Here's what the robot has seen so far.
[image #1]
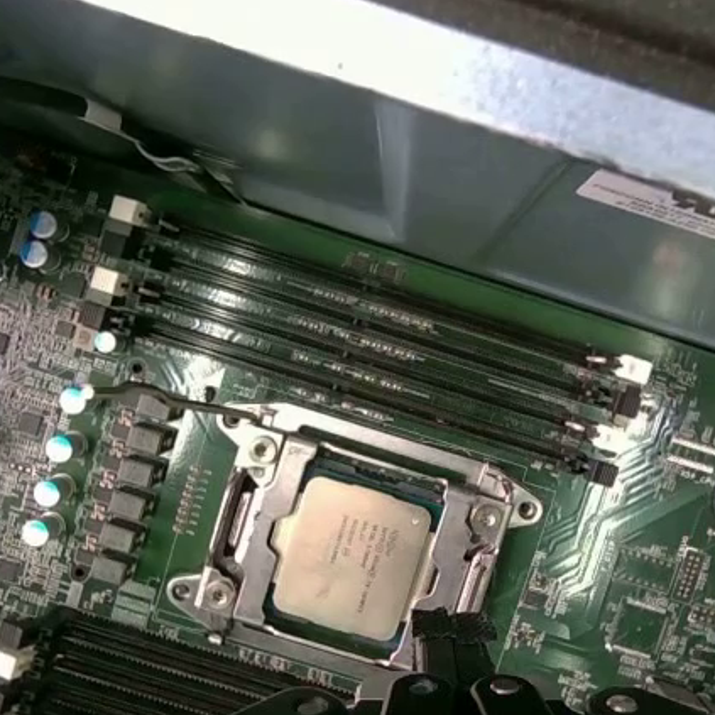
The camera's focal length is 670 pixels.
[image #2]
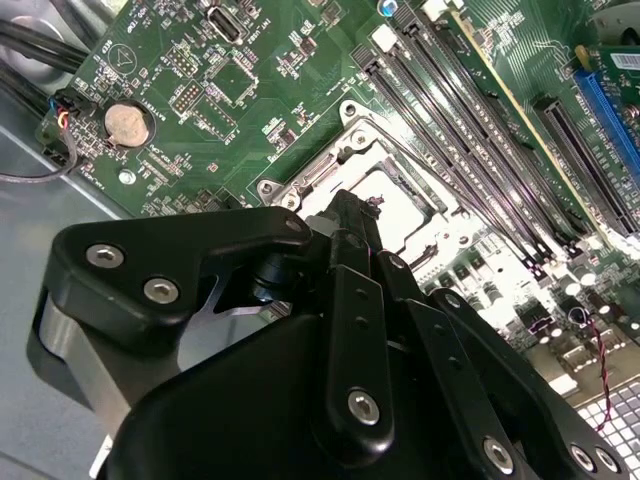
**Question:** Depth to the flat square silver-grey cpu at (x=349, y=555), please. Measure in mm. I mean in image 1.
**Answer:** 197 mm

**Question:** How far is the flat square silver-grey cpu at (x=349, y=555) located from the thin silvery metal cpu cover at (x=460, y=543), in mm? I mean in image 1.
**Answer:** 33 mm

